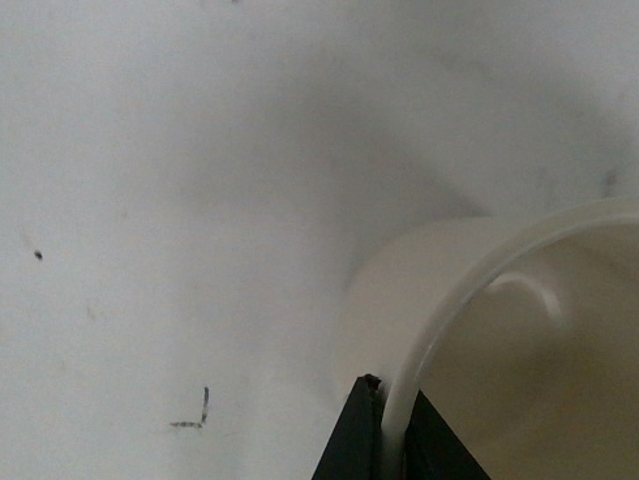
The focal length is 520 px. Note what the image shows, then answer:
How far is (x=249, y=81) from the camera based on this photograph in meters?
0.18

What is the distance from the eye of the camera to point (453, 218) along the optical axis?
178mm

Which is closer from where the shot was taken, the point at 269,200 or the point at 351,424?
the point at 351,424

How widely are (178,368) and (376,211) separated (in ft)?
0.29

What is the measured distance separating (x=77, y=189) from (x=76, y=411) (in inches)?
3.04

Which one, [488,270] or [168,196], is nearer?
[488,270]

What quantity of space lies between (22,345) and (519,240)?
6.75 inches

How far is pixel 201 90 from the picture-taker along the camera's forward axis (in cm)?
18.0

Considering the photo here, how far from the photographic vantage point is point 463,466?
0.237 ft

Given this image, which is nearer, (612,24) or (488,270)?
(488,270)

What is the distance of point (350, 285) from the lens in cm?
17.8

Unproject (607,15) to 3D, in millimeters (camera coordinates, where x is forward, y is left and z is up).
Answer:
(178, -98, 77)

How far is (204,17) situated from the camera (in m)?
0.18

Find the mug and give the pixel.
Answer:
(588, 373)

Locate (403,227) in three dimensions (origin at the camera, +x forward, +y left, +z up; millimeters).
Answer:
(178, -29, 4)

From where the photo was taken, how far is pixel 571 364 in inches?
6.54

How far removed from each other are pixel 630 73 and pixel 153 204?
0.17m

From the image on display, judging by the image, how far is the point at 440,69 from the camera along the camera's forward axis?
17.9cm
